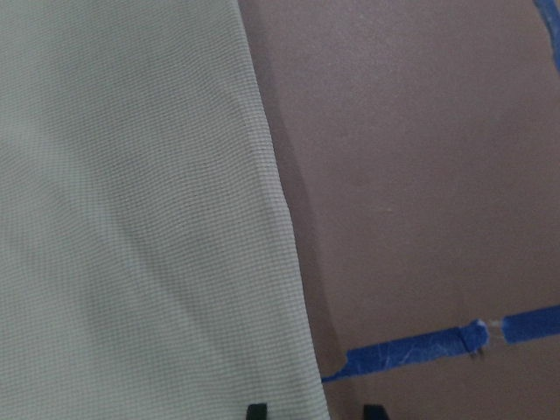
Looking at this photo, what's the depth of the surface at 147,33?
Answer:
0.204 meters.
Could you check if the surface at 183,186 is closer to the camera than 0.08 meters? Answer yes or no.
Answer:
No.
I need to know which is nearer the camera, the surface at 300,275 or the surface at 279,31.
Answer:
The surface at 300,275.
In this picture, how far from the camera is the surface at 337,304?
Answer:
0.162 meters.
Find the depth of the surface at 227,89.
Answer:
0.187 meters.
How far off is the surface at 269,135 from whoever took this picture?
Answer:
0.176 meters.
